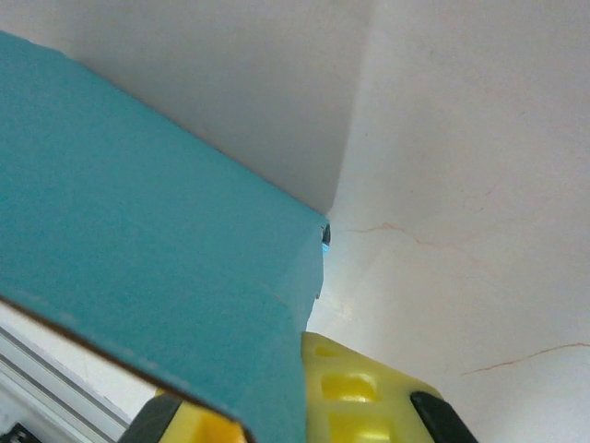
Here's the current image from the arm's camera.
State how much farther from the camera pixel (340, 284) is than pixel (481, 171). 0.037 m
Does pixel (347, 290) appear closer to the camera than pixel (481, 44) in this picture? no
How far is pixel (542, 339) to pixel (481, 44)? 0.158 m
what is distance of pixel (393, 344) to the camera 0.222 m
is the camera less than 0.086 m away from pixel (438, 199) no
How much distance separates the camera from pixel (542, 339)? 0.197 m
